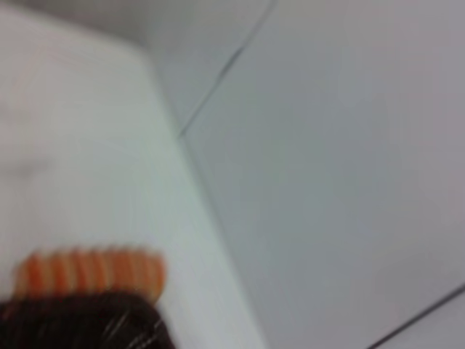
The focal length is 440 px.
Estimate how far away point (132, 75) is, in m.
0.736
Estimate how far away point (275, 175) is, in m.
0.519
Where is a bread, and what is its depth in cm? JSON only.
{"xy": [91, 271], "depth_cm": 42.4}
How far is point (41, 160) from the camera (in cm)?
54.0
